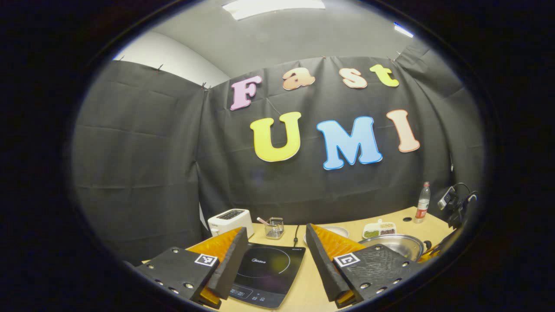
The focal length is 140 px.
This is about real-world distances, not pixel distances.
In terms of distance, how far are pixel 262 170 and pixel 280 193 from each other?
0.659 feet

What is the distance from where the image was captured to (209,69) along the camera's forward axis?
5.291ft

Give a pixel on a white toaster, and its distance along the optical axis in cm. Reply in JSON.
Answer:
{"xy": [229, 220], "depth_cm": 52.5}

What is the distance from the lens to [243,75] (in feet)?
3.488

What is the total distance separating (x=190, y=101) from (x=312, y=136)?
1129 mm

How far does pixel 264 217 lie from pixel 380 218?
727 mm

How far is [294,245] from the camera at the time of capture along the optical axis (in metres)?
0.502

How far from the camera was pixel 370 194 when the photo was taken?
0.655m

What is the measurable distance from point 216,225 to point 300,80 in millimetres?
1139

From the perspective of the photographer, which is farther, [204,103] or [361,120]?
[204,103]

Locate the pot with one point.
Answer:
[396, 245]

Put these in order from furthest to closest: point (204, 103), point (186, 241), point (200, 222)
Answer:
point (204, 103) → point (200, 222) → point (186, 241)

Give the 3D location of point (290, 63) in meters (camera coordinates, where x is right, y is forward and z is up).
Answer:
(0.111, 0.925, 0.932)

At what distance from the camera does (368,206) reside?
0.649 metres

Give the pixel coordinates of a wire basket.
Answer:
(274,228)

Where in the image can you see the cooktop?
[264,268]

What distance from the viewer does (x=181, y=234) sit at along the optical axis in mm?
654

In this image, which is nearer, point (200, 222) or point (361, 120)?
point (361, 120)

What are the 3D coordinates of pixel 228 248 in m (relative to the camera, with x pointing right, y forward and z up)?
(-0.044, 0.093, -0.091)

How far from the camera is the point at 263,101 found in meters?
0.931

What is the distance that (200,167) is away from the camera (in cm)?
99.7
